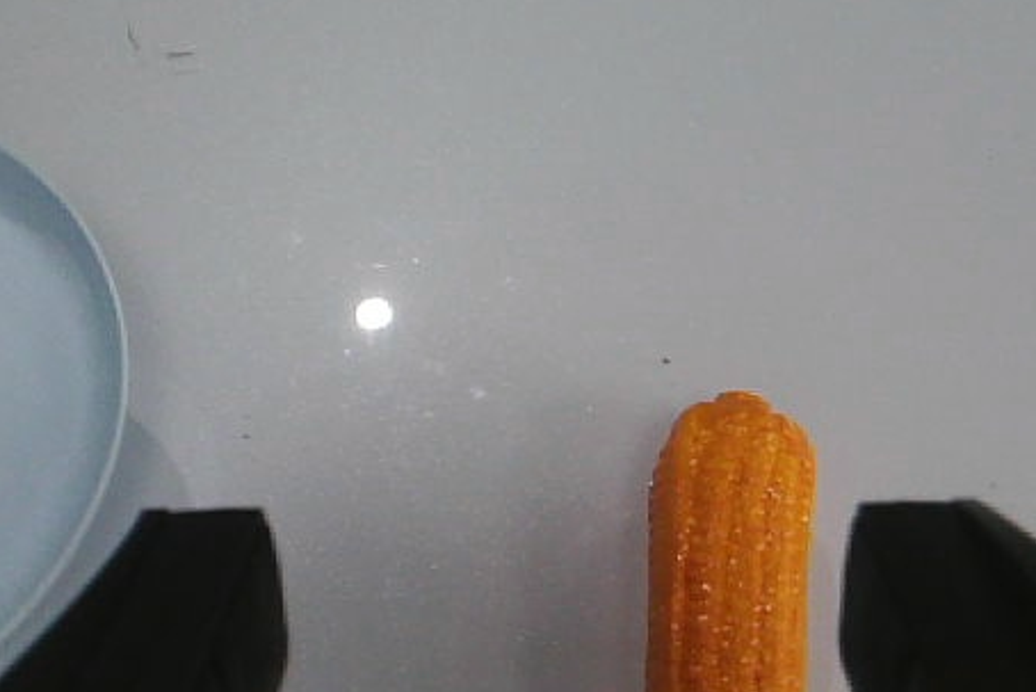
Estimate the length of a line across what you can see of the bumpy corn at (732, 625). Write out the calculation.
True size ≈ 4.1 cm
Endpoints: (649, 624), (806, 627)
Size in pixels = √((806 - 649)² + (627 - 624)²) = 157 px
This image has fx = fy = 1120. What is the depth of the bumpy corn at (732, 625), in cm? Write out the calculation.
Depth = focal length × true size / size in pixels = 1120 × 4.1 / 157 = 29.2 cm
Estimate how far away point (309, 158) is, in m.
0.431
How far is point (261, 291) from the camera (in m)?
0.399
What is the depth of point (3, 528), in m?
0.350
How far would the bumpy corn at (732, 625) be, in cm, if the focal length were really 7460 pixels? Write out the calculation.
Depth = focal length × true size / size in pixels = 7460 × 4.1 / 157 = 194.8 cm
